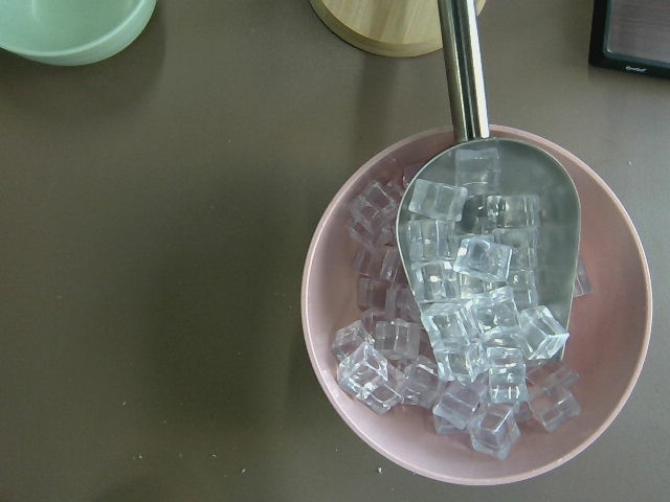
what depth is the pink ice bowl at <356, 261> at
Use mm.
The depth of the pink ice bowl at <356, 261> is 338 millimetres.
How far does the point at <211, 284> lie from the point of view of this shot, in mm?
From where the picture was taken, the point at <211, 284> is about 355 millimetres away.
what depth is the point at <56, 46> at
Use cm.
The z-distance from the camera to the point at <56, 46> is 34.7 centimetres.
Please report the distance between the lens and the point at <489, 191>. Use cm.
From the viewpoint of this photo, the point at <489, 191> is 28.1 centimetres away.
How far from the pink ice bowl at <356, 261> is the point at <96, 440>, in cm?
The real-world distance between the point at <96, 440> and the pink ice bowl at <356, 261> is approximately 22.3 centimetres.
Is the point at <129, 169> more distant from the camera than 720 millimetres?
nope
